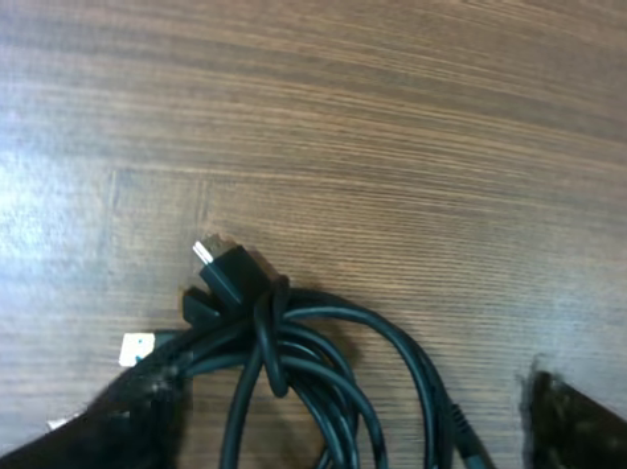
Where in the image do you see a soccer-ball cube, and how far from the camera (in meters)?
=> not in this picture
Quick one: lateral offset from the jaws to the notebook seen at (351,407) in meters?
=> not in view
